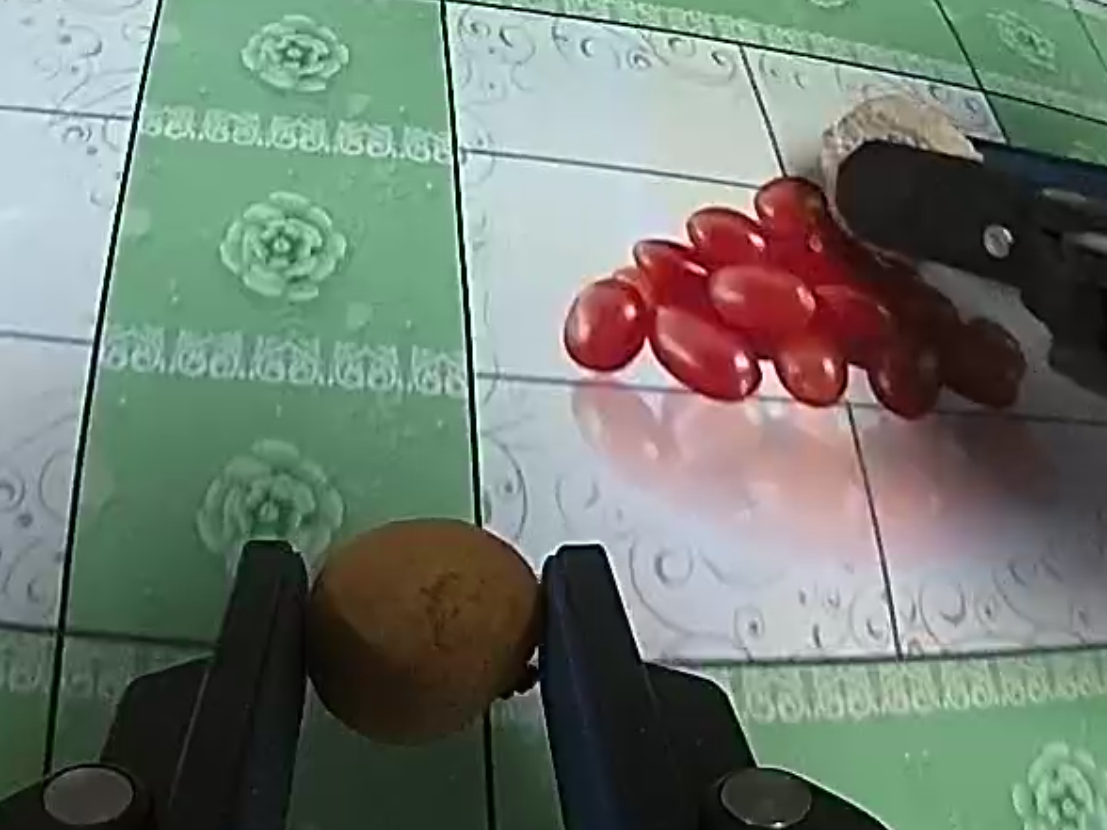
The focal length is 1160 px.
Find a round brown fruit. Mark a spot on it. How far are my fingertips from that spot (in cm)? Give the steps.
Where the fingertips would meet: at (415, 611), depth ≈ 13.1 cm
Round brown fruit: at (415, 610), depth ≈ 11.1 cm
Ahead = object depth - fingertip depth = 11.1 - 13.1 = -2.0 cm
Right of the fingertips ≈ 0.0 cm
Down from the fingertips ≈ -0.5 cm
Total distance = √(ahead² + right² + down²) = √((-2.0)² + 0.0² + (-0.5)²) = 2.1 cm
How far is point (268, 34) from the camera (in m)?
0.224
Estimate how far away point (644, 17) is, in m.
0.250
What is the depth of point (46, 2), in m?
0.220
